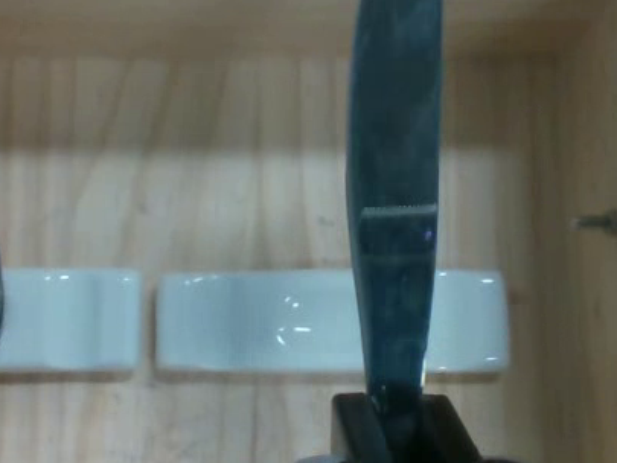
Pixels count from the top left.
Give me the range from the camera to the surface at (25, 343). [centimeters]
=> 28.8 cm.
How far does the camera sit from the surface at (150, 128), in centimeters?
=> 31.7 cm.
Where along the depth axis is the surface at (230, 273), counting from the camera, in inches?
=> 11.8 in.
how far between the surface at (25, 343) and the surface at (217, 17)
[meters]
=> 0.120 m.
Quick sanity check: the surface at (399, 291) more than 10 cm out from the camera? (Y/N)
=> Y.
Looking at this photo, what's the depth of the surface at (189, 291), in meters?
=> 0.296 m.
